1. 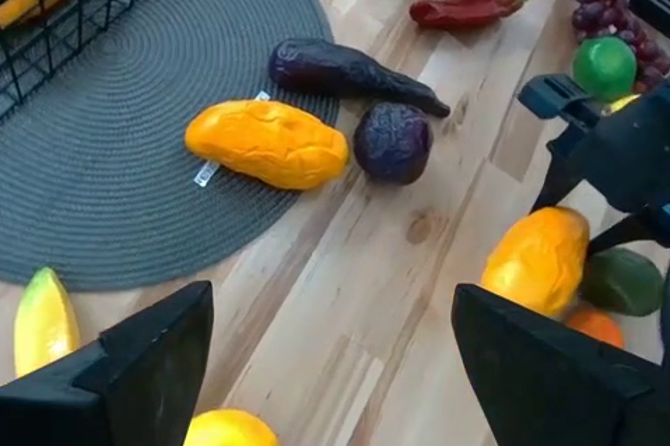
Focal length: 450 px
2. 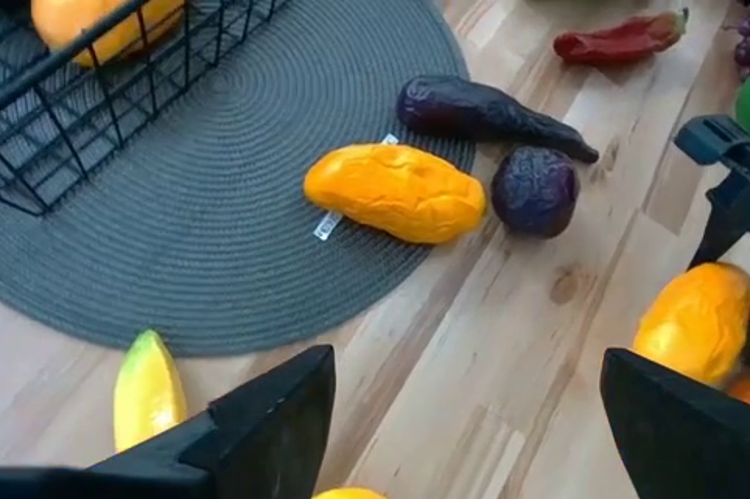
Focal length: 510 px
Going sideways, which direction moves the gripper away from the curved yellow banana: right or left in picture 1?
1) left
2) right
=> 2)
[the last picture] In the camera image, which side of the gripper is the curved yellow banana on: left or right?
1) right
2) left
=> 2)
